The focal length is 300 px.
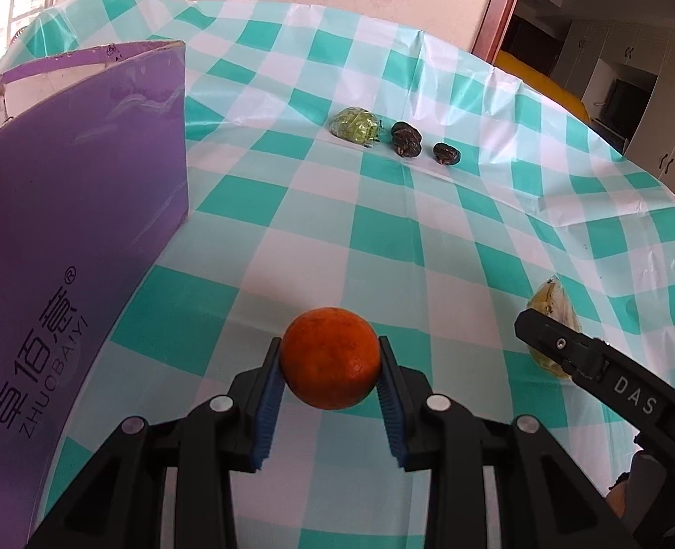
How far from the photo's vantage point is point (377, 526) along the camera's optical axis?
97mm

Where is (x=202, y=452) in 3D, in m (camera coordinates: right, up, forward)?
(-0.030, -0.040, 0.055)

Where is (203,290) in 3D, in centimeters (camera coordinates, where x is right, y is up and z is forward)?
(-7.5, -0.9, 15.9)

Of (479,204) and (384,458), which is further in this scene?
(479,204)

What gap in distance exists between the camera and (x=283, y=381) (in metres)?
0.103

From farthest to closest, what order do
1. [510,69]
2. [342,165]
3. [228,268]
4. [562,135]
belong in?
1. [510,69]
2. [562,135]
3. [342,165]
4. [228,268]

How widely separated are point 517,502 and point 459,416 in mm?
29

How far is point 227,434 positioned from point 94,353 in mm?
101

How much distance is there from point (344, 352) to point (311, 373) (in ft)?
0.041

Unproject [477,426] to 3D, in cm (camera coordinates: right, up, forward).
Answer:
(3.5, -3.8, 6.4)

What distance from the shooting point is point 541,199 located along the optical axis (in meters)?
0.374

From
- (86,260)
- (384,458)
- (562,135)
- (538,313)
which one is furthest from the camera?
(562,135)

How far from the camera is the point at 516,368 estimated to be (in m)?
0.170

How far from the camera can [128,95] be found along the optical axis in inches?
3.30

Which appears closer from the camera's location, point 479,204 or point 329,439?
point 329,439

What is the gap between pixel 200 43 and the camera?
0.989ft

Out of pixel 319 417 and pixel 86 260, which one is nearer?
pixel 86 260

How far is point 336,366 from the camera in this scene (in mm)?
93

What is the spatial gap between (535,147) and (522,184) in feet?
0.254

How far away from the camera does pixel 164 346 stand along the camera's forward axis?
131 mm

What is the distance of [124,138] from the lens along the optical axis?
0.309 ft

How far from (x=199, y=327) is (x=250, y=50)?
41.4 cm

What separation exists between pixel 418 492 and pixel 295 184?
0.784ft
